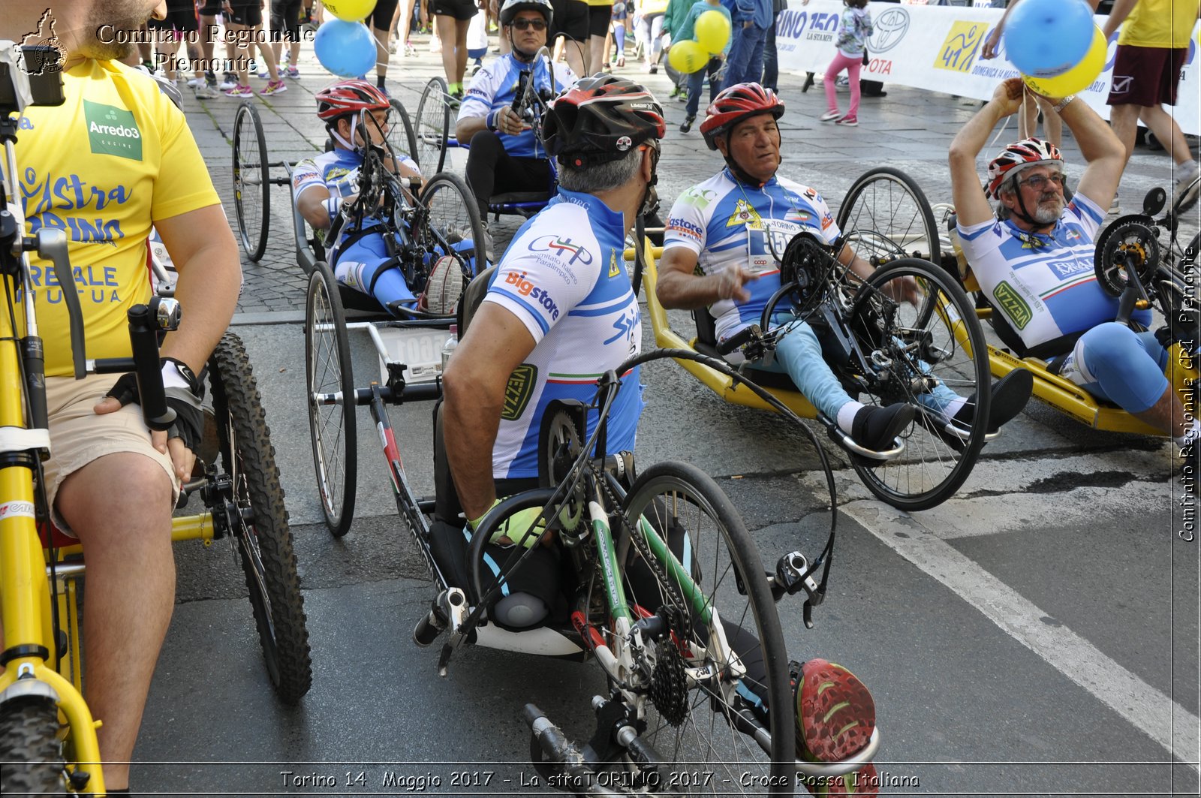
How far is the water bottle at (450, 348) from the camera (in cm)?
314.3
